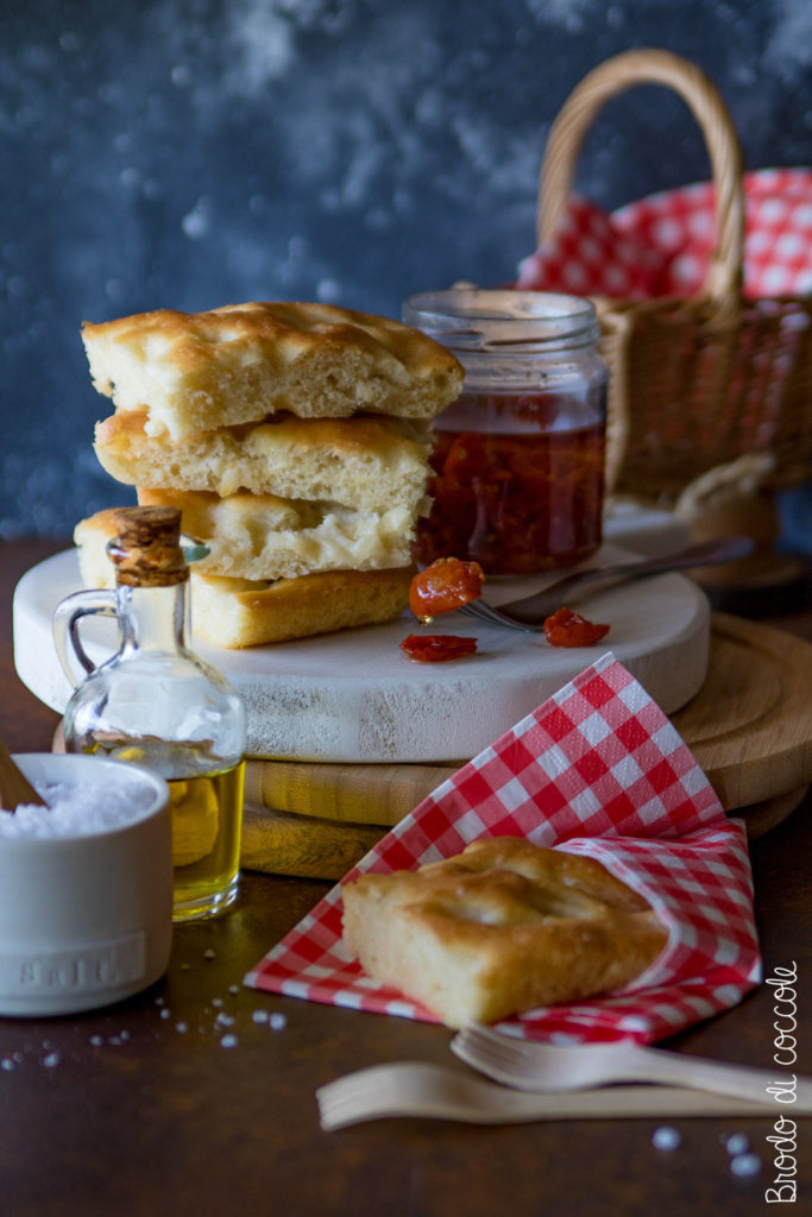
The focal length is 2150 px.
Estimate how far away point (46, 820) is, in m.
0.599
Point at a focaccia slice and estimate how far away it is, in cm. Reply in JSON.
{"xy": [268, 364], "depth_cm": 73.5}
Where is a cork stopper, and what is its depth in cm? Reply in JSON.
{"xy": [149, 548], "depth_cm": 62.9}
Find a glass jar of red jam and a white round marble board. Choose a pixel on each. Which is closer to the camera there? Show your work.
Glass jar of red jam: at (515, 432), depth: about 84.0 cm
White round marble board: at (394, 687), depth: about 70.5 cm
Compare the depths: 70.5 < 84.0
Answer: white round marble board
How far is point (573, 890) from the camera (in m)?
0.629
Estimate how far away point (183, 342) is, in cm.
72.8
